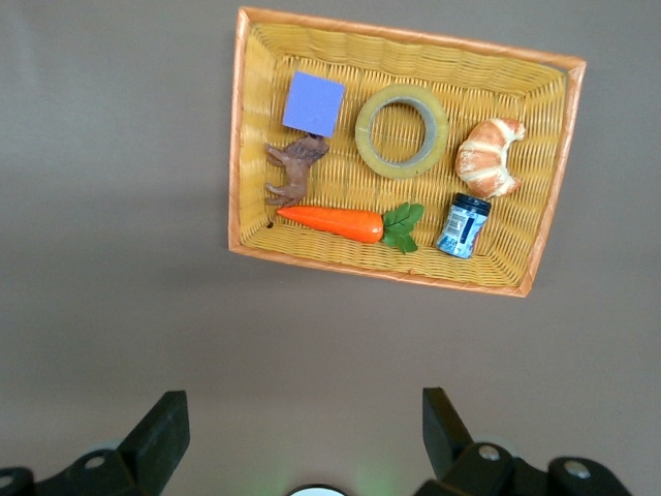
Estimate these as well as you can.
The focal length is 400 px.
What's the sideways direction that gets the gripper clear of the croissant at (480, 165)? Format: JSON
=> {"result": "left"}
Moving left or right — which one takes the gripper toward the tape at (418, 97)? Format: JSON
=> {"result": "right"}
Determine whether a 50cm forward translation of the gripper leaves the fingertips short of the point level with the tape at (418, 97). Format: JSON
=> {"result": false}
